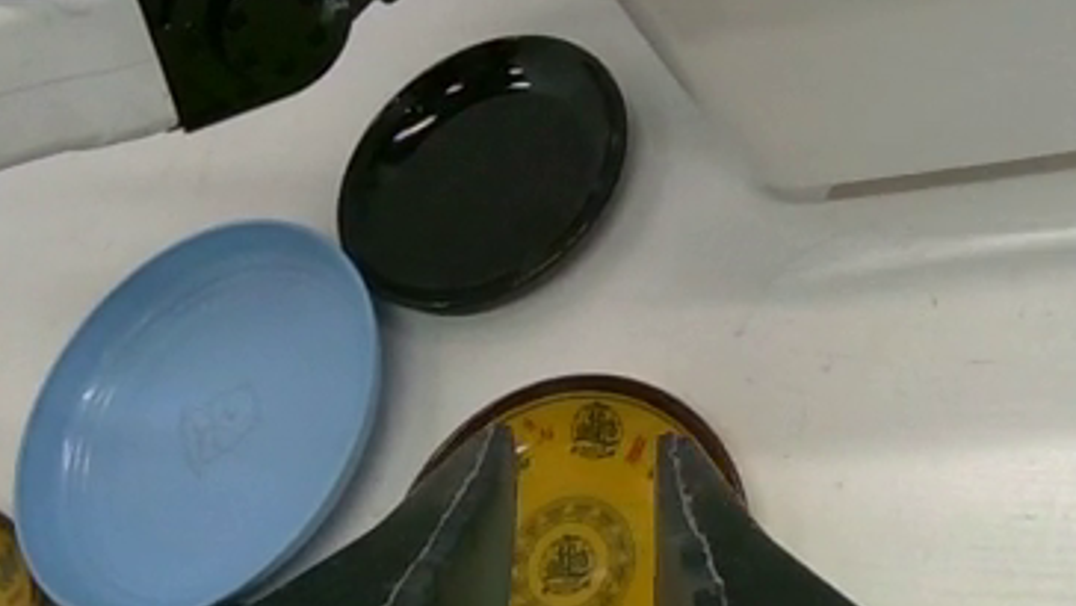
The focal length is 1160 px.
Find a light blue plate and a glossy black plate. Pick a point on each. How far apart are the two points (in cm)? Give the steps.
Light blue plate: pixel (199, 421), depth ≈ 55.1 cm
Glossy black plate: pixel (483, 175), depth ≈ 55.0 cm
Difference in the image plane ≈ 17.9 cm
Depth difference = 55.1 − 55.0 = 0.1 cm
Straight-line distance = √(difference in the image plane² + depth difference²) = √(17.9² + 0.1²) = 17.9 cm
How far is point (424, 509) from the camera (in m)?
0.12
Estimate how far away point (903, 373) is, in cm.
43.1
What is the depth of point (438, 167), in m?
0.56
